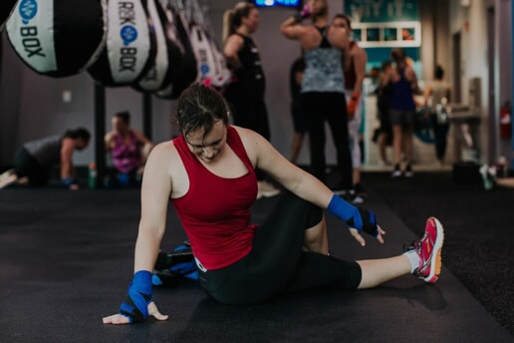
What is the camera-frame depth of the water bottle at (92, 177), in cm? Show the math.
Edge pixels: (92, 162), (92, 188)
Physical size across the view ≈ 25.8 cm
Apparent size = 188 - 162 = 26 px
Focal length ≈ 860 px
Depth = focal length * physical size / apparent size = 860 * 25.8 / 26 = 853.4 cm
